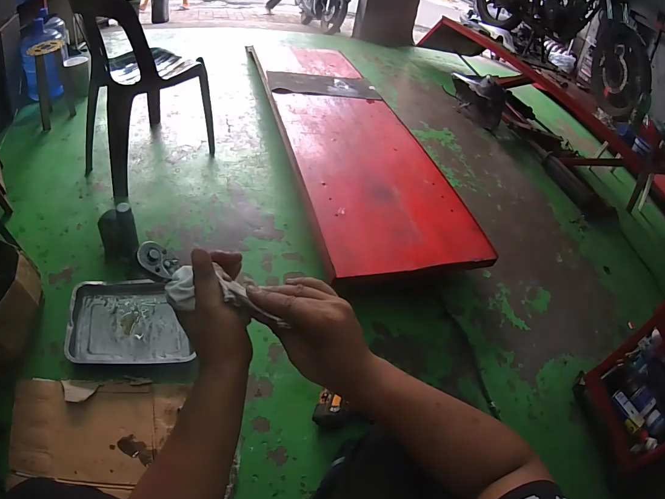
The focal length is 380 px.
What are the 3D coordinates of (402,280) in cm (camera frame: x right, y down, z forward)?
(23.1, 10.3, 122.2)

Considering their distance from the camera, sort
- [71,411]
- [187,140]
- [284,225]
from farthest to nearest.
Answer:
[187,140]
[284,225]
[71,411]

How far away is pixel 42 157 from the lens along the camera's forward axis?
126.2 centimetres

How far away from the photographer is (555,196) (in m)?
1.83

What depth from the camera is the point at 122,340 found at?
863 millimetres

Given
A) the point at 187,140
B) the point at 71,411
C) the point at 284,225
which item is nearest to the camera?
the point at 71,411

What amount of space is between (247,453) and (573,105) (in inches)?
87.04

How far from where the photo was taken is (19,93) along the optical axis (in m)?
1.38

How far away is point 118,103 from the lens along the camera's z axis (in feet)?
3.34

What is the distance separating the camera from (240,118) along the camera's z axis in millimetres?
1724

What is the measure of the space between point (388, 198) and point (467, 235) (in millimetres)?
301

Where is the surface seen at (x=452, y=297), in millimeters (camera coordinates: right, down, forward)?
(410, 167, 1219)

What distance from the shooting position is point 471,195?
65.65 inches

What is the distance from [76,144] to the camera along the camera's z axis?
1332mm

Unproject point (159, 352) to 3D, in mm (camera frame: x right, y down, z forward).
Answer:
(-433, 279, 870)

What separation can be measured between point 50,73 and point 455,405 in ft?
6.54

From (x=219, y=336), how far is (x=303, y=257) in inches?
33.54

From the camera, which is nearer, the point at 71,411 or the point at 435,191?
the point at 71,411

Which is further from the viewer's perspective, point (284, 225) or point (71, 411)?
point (284, 225)

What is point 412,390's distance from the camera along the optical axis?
0.37 metres

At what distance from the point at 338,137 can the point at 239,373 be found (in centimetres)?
127.7

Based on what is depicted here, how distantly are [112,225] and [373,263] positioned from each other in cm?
73.5

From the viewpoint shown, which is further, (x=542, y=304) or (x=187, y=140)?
(x=187, y=140)
